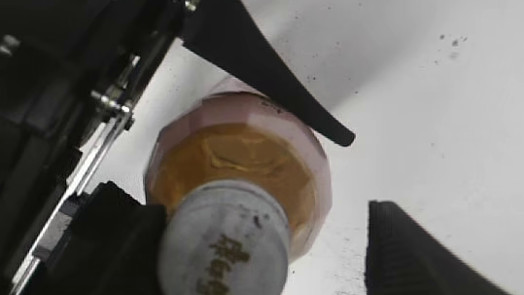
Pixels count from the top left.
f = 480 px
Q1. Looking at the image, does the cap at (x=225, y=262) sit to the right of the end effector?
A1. No.

